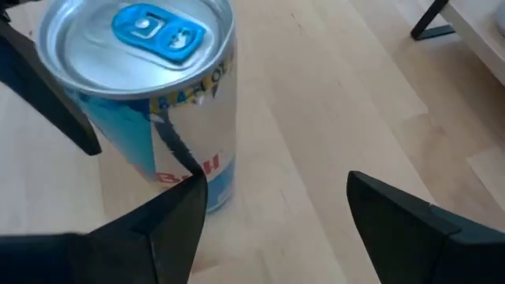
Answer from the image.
Prompt: If a function returns true when its first argument is farther from the camera, does `check(the can located at 137,55, the metal bracket located at 421,34)` return true?
Response: no

Prompt: Which direction, left or right, would the metal bracket located at 421,34 travel in this view if relocated to the gripper's other side?
Response: left

Prompt: Suppose the metal bracket located at 421,34 and the can located at 137,55 were aligned directly in front of the lens, one behind the other. Which would be hidden, the can located at 137,55 or the metal bracket located at 421,34?
Response: the metal bracket

Prompt: Approaching the can located at 137,55 to sweep it apart from the metal bracket located at 421,34: come at it from the right or left, in camera terms?
Response: right

Prompt: With pixel x increasing to the right, is the can located at 137,55's x-coordinate minus the image centre's x positive or negative?
Response: negative

